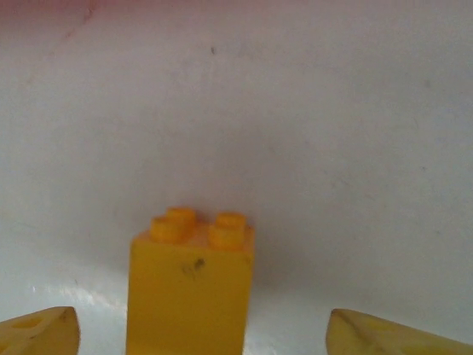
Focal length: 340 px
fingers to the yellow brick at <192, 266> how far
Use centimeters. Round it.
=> 2
